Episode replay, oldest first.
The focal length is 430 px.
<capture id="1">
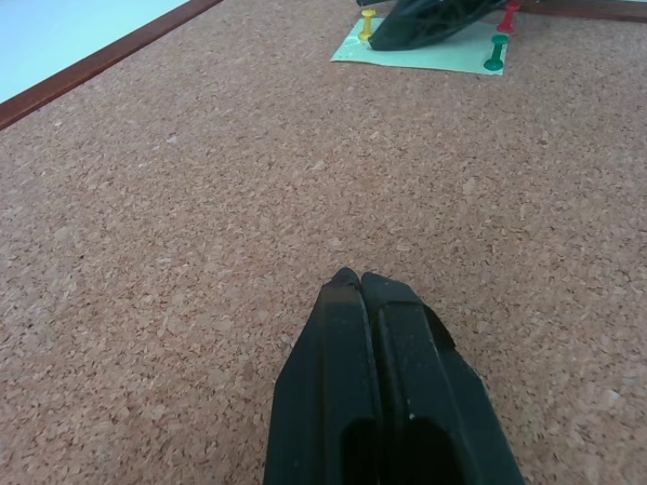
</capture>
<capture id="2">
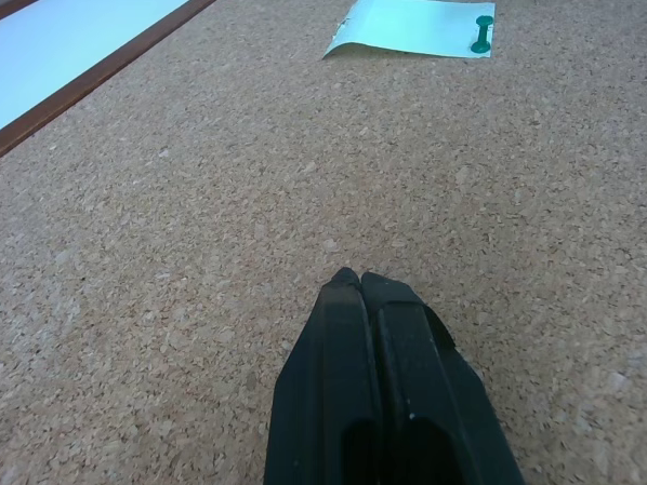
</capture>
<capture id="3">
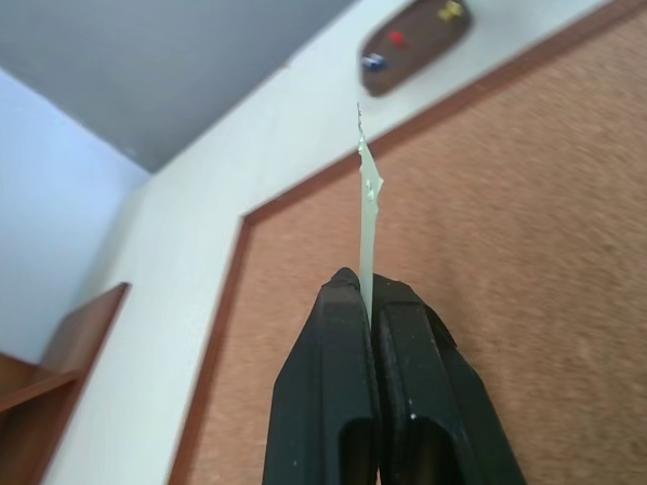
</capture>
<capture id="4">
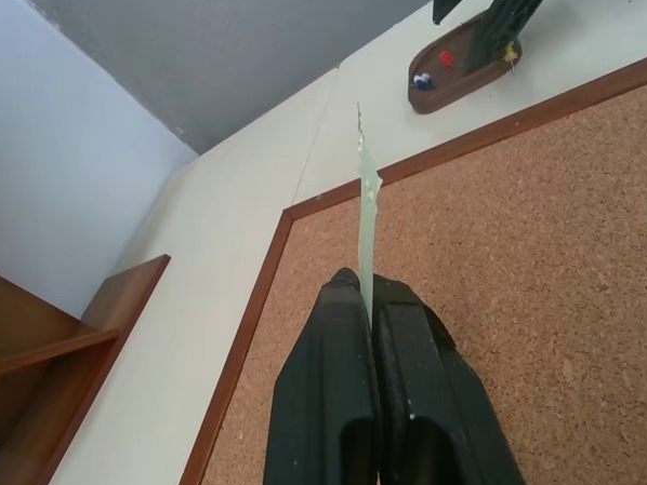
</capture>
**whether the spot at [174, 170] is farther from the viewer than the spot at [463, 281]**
Yes.

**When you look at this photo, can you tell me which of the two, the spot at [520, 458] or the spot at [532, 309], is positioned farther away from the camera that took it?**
The spot at [532, 309].

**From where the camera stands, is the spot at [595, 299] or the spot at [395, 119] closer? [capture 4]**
The spot at [595, 299].

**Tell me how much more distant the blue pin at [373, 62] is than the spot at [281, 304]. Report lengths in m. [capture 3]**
0.086m.

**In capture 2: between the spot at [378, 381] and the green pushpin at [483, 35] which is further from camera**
The green pushpin at [483, 35].

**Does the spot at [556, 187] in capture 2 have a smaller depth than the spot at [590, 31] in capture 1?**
Yes.

